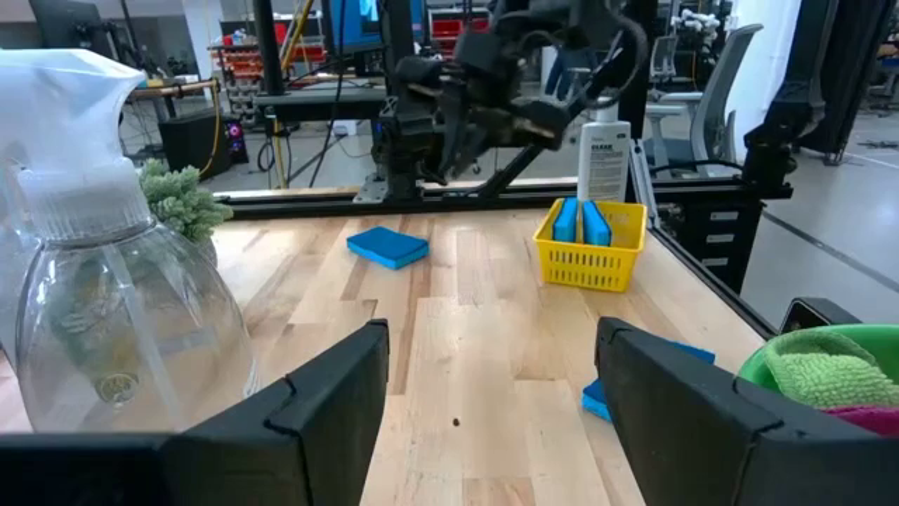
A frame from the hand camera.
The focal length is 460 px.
Is the green cloth at x=829, y=374 located on the left relative to the gripper in this image?
Answer: no
Should the hand be moved left or right to match up with the green bowl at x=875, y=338? Tell me briefly.
Answer: The green bowl? right.
Which way is the pink cloth at x=875, y=419 from the hand, and how far along each of the hand's axes in millimetres? Use a full sentence.
Answer: Move the gripper 118 millimeters right, 38 millimeters down and 16 millimeters forward.
Camera distance of the green bowl in millimetres? Tell me briefly.
Answer: The camera is 192 millimeters from the green bowl.
wrist camera vertical offset from the tool axis to the green cloth at x=829, y=374
[millimetres] Tell me briefly.
Answer: Nudge it 31 millimeters down.
